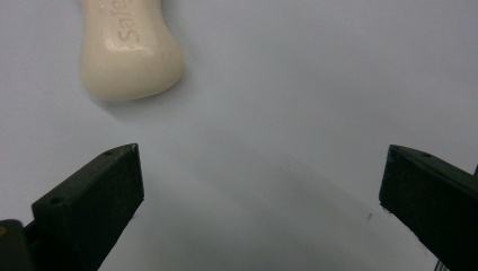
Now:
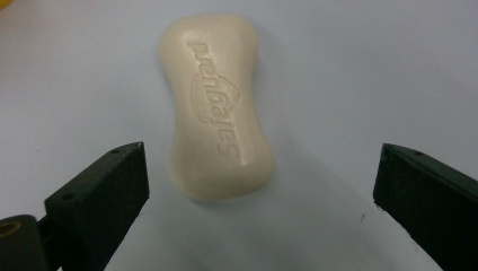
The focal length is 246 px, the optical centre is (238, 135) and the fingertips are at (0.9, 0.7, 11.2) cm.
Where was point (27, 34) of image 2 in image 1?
out of view
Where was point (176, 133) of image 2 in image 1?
[83, 35]
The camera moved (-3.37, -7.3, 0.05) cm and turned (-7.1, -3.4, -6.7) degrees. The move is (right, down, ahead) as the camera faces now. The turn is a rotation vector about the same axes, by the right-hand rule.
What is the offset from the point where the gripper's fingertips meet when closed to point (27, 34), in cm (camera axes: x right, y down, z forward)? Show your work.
In image 1: out of view, so can't triangulate
Estimated depth ~ 14.3 cm
Right of the camera = (x - centre x) * depth / focal length = (27 - 238) * 14.3 / 246 = -12.3 cm
Down from the camera = (y - centre y) * depth / focal length = (34 - 135) * 14.3 / 246 = -5.9 cm
From the fingertips = (right, down, depth) - fingertips = (-12.3, -5.9, 14.3) - (0.9, 0.7, 11.2) = (-13.2, -6.6, 3.1) cm
Between the fingers? no
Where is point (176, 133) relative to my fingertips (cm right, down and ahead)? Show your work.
In image 1: (83, 35)
Lens distortion: small
With the camera's turn undone = (83, 35) rotated by (7.1, 3.4, 6.7) degrees = (108, -16)
Shift in y = -16 - 133 = -149 px
Pixels from centre = -16 - 135 = -151 px
Depth = (focal length * move down - pixels from centre * move ahead) / shift = (246 * (-7.3) - (-151) * 0.05) / (-149) = (-1795.8 - (-7.55)) / (-149) = -1788.25 / (-149) = 12.0 cm
Right of the camera = (x - centre x) * depth / focal length = (176 - 238) * 12.0 / 246 = -3.0 cm
Down from the camera = (y - centre y) * depth / focal length = (133 - 135) * 12.0 / 246 = -0.1 cm
From the fingertips = (right, down, depth) - fingertips = (-3.0, -0.1, 12.0) - (0.9, 0.7, 11.2) = (-3.9, -0.8, 0.8) cm
Between the fingers? maybe
